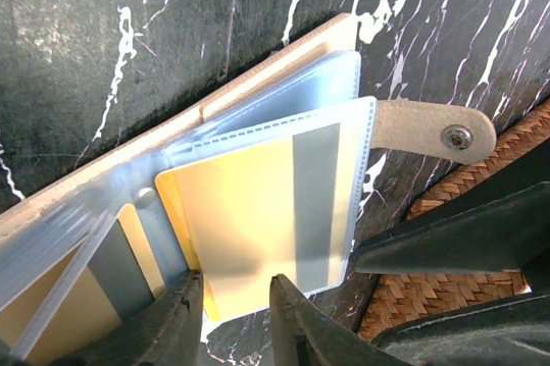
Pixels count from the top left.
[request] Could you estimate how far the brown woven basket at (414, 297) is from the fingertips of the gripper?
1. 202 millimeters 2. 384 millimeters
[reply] 1. 202 millimeters
